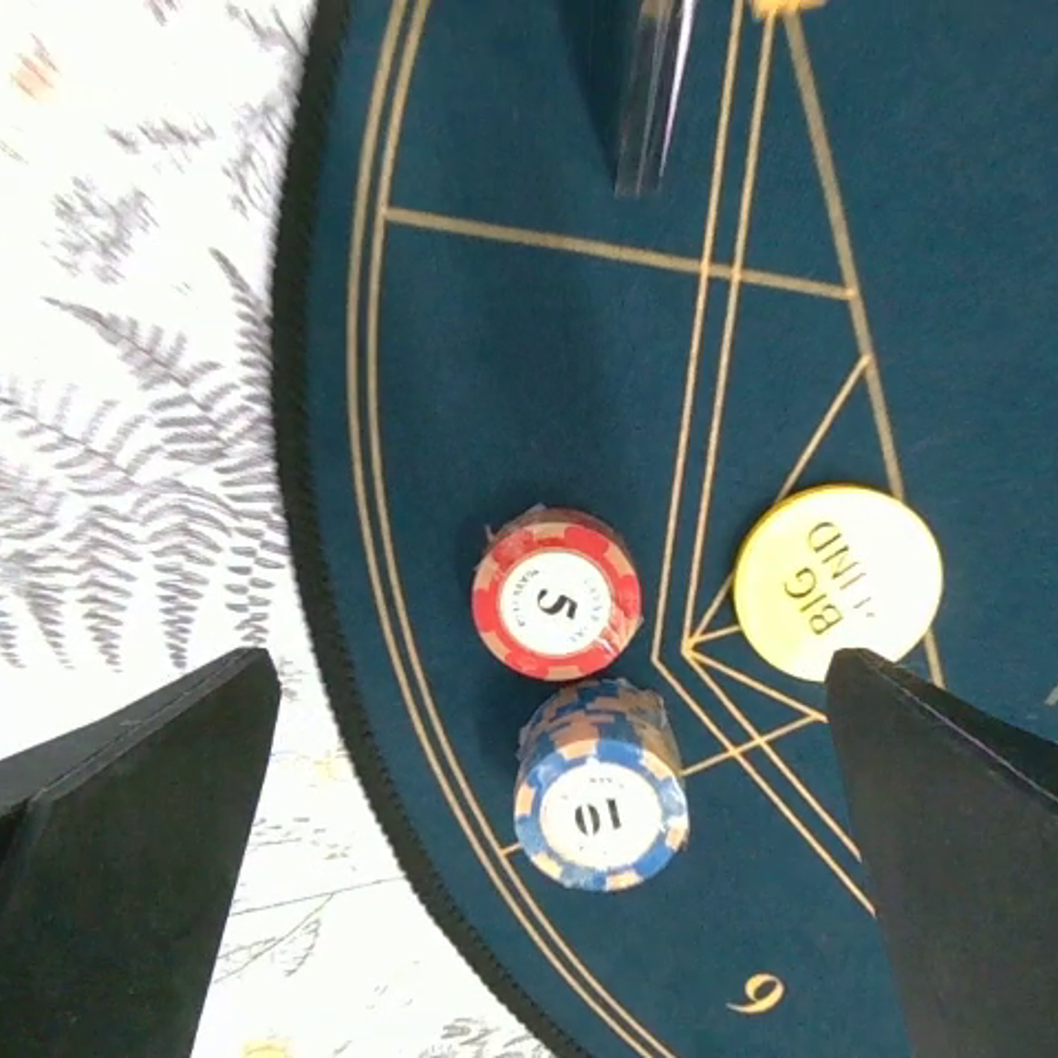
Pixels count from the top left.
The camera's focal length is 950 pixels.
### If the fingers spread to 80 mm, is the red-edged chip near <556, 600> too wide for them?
no

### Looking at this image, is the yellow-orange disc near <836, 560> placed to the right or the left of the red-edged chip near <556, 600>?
right

